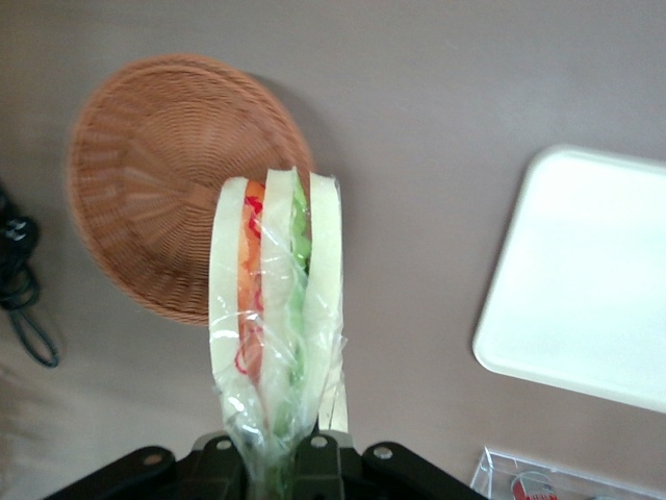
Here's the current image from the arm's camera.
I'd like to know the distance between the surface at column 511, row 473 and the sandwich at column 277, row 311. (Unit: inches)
21.1 inches
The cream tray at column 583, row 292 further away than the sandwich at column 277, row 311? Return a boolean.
true
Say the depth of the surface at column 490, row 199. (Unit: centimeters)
43.8 centimeters
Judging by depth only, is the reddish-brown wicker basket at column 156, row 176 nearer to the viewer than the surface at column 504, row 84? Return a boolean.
false
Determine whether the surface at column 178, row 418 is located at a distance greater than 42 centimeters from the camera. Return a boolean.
true
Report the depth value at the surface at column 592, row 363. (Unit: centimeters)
47.2 centimeters
